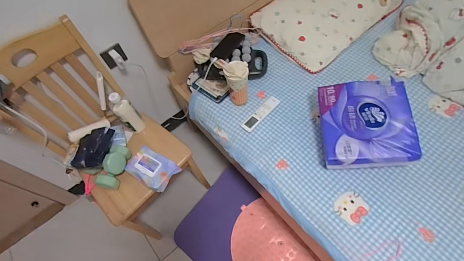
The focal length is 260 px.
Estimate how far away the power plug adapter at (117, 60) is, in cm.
103.2
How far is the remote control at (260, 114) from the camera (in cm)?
104.7
